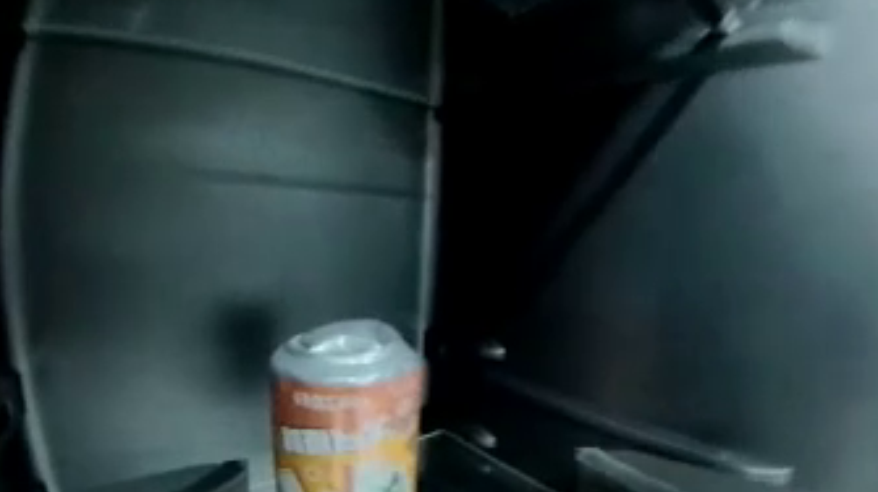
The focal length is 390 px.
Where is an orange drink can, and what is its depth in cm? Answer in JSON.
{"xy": [349, 456], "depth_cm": 13.0}
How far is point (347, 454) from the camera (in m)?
0.13
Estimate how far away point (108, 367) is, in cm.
17.4
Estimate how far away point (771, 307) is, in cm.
13.1
